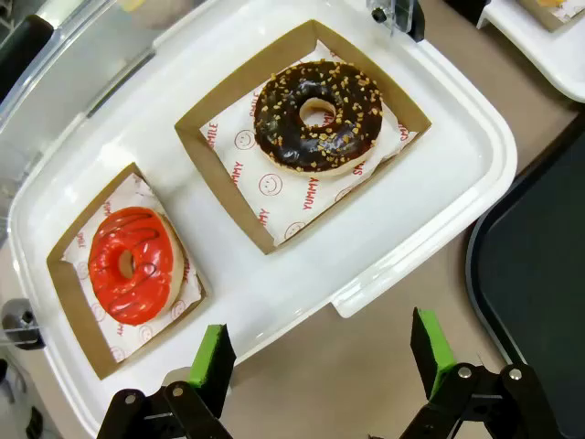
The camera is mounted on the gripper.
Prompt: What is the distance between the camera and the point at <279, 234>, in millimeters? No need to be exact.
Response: 242

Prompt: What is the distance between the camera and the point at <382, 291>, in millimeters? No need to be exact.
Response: 207

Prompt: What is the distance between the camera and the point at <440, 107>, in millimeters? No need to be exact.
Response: 226

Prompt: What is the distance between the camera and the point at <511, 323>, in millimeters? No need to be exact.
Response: 203

